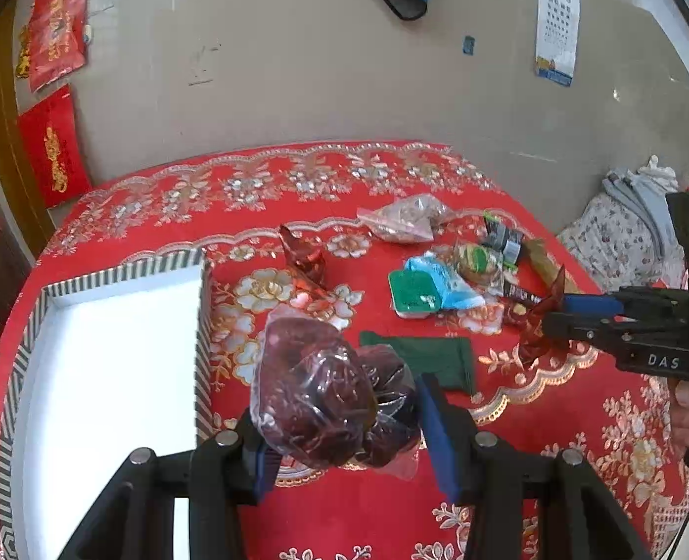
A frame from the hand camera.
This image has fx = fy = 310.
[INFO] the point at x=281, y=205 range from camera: 0.399 m.
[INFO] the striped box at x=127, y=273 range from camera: 0.249 m.
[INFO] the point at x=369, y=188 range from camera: 0.447 m.
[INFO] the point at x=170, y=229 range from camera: 0.354 m.
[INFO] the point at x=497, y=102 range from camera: 0.606 m.
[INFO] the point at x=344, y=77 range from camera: 0.516 m.
